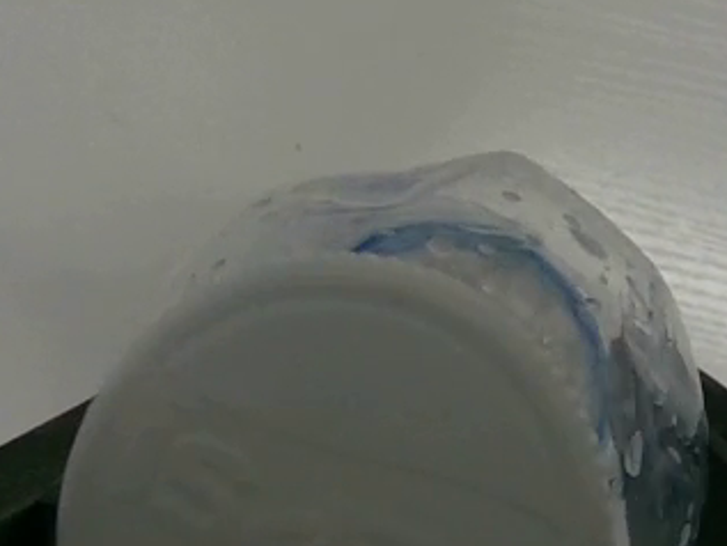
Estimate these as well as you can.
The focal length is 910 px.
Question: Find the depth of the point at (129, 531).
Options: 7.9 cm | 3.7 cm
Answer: 7.9 cm

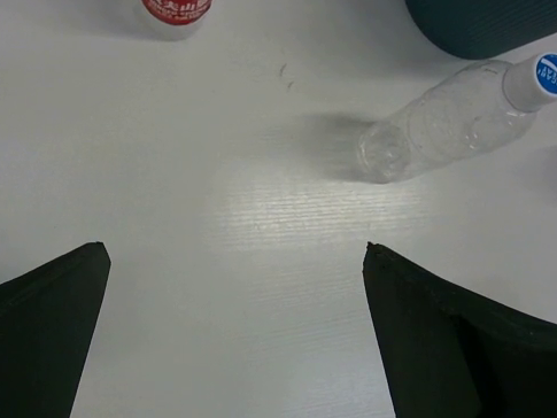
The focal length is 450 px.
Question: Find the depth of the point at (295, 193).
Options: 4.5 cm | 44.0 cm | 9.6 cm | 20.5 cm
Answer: 44.0 cm

